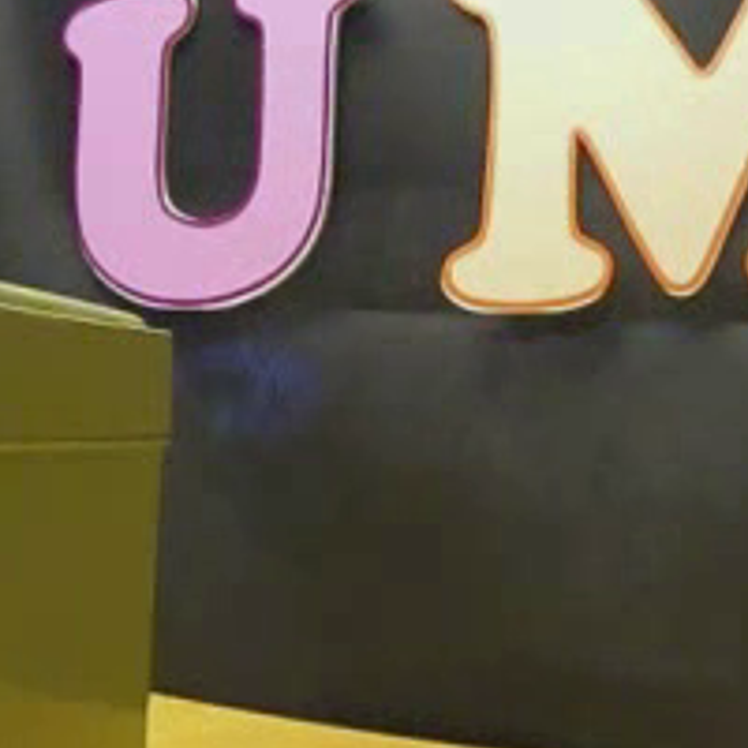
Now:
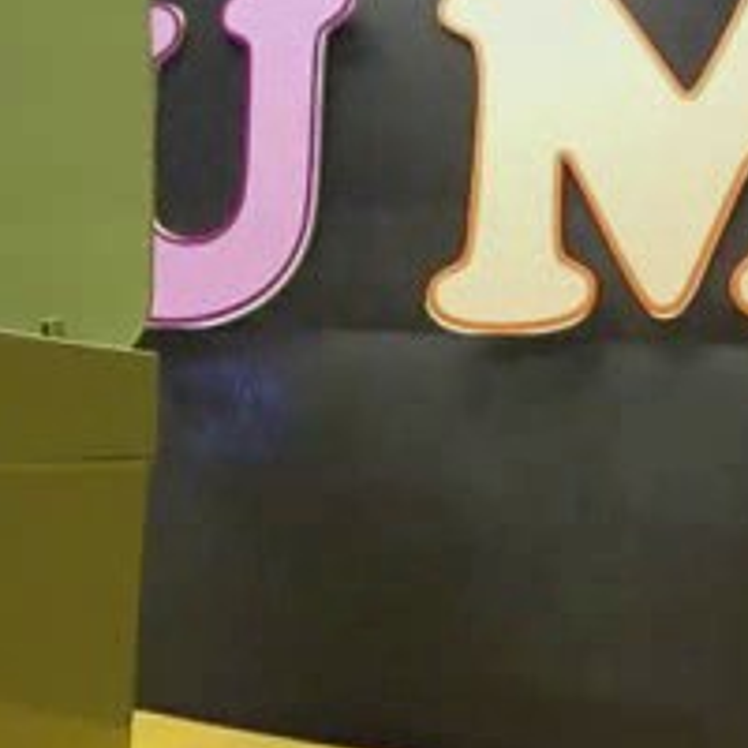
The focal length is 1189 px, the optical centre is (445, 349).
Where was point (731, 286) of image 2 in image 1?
[747, 263]
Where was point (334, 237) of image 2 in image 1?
[349, 217]
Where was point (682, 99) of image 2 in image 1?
[697, 76]
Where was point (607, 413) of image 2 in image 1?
[624, 391]
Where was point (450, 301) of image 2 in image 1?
[465, 279]
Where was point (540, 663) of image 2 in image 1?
[558, 644]
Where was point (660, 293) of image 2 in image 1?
[676, 271]
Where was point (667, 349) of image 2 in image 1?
[684, 327]
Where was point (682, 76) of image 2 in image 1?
[697, 54]
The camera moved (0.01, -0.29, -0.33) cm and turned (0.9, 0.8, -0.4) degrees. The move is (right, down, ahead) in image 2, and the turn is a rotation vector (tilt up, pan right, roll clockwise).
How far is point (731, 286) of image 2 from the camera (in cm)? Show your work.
In image 1: (747, 263)
Lens distortion: too large to triangulate
Depth ≈ 77.4 cm
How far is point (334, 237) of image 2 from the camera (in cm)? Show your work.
In image 1: (349, 217)
Lens distortion: too large to triangulate
Depth ≈ 87.2 cm
